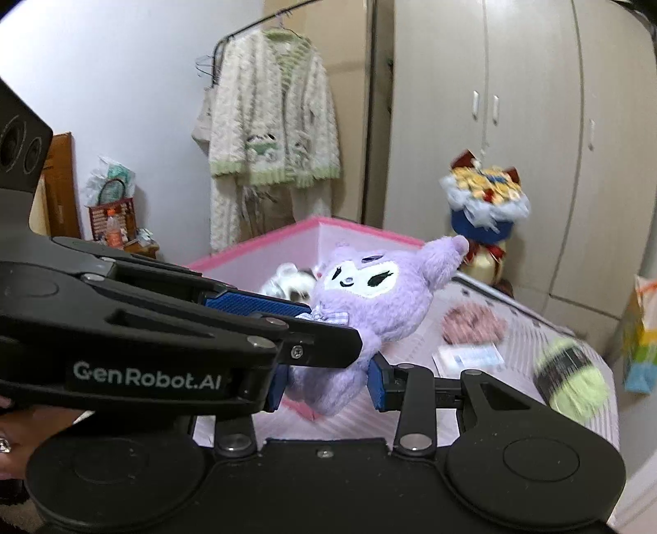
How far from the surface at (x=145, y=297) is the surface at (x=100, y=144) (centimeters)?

156.1 cm.

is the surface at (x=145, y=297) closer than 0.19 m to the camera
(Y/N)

Y.

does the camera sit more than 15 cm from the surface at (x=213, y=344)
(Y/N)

N.

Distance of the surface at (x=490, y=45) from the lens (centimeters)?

69.9 cm.

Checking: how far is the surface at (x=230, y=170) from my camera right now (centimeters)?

98.4 cm.

